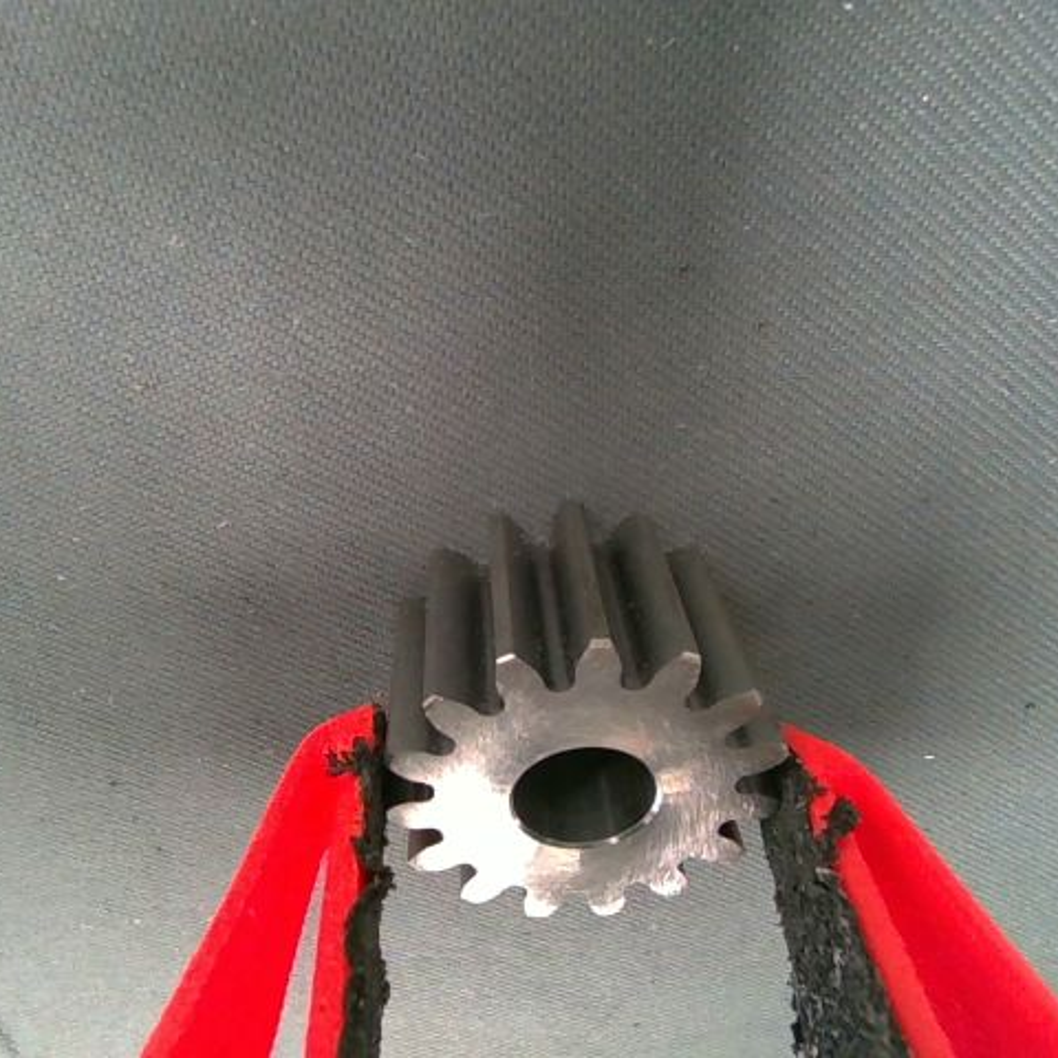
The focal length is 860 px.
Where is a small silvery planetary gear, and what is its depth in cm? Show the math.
Pixel: (583, 737)
Edge pixels: (400, 787), (735, 640)
Apparent size = sqrt((735 - 400)^2 + (787 - 640)^2) = 366 px
Physical size ≈ 3.7 cm
Distance from the camera = focal length * physical size / apparent size = 860 * 3.7 / 366 = 8.7 cm
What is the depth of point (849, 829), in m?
0.07
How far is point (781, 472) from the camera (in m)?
0.10
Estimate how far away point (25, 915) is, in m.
0.13
